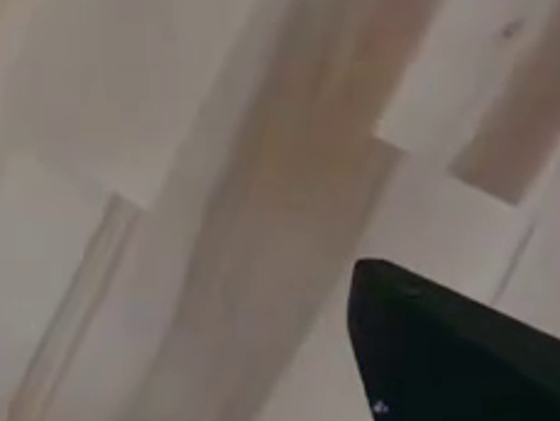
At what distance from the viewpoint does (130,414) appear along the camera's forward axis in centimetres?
24.5

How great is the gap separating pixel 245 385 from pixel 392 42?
10.8 cm

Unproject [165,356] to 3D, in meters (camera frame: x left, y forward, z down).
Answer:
(0.035, 0.242, 0.044)

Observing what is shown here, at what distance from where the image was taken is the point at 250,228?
0.771 ft

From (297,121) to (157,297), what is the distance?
66mm

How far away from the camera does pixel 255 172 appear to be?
232mm

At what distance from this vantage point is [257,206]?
234mm

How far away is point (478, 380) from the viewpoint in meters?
0.09

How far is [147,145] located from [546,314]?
12.2 centimetres

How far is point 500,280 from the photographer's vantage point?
0.24 m

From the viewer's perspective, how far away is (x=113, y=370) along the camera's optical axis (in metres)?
0.24

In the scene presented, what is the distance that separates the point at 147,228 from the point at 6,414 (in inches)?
3.01

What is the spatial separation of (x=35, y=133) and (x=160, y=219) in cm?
4.5

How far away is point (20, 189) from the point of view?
0.23 meters

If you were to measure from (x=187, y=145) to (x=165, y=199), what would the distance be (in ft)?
0.06

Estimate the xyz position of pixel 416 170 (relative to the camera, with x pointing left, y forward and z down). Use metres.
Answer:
(-0.036, 0.235, -0.012)

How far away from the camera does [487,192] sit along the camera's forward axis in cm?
23.8

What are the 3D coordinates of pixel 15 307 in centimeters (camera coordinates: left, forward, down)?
(8.1, 23.5, 3.0)
